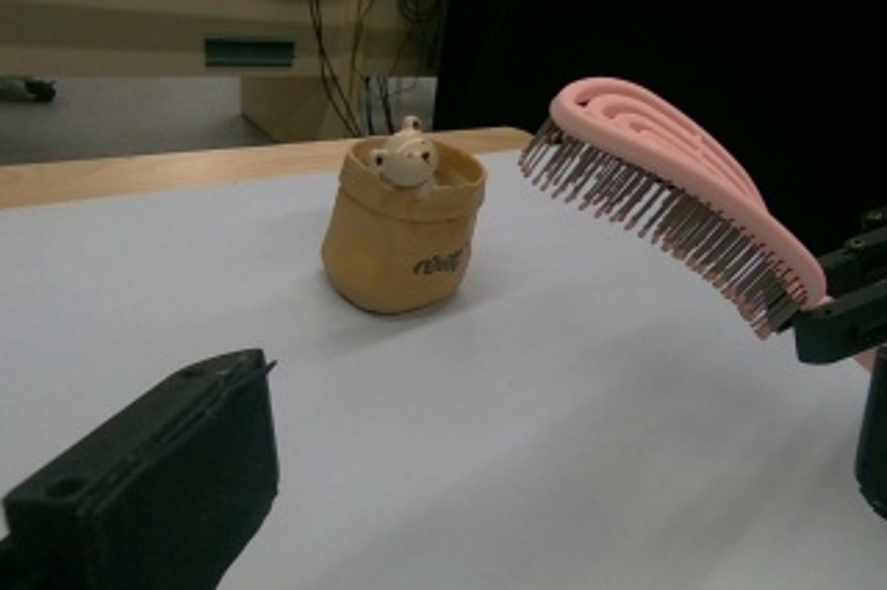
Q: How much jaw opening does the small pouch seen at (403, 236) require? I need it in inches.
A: about 3.0 in
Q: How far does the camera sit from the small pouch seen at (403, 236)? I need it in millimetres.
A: about 309 mm
